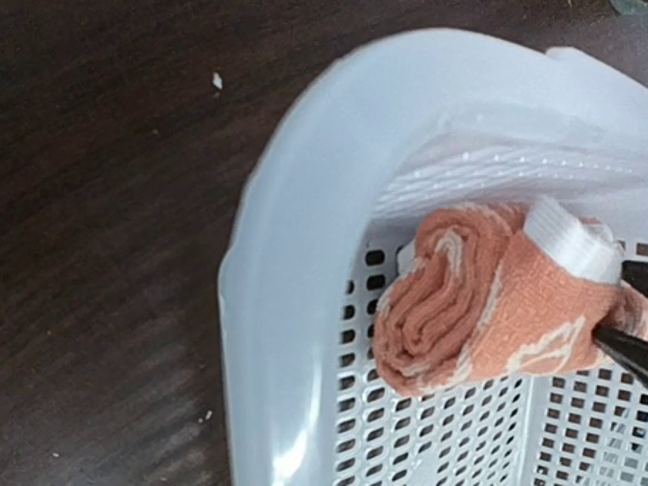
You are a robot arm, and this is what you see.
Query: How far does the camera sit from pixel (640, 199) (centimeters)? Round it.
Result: roughly 21 centimeters
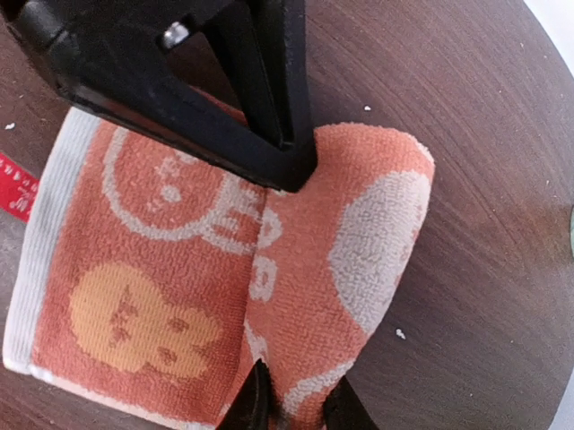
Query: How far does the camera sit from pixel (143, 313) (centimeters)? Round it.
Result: roughly 10 centimeters
